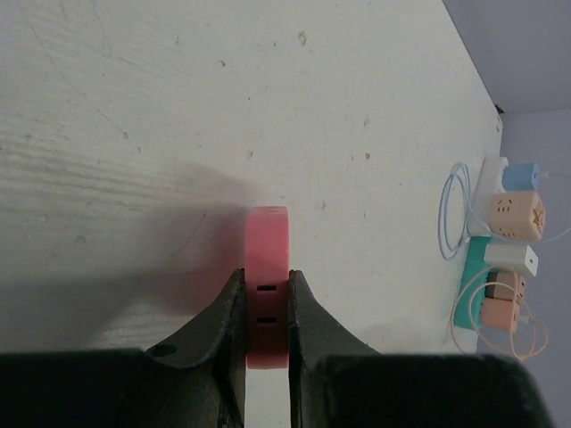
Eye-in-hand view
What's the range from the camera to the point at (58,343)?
0.122 meters
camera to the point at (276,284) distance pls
0.126 meters
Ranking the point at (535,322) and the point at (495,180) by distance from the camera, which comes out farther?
the point at (535,322)
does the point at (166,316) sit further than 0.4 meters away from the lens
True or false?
false
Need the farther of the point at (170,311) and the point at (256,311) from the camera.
the point at (170,311)
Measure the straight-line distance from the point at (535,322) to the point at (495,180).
0.325 meters
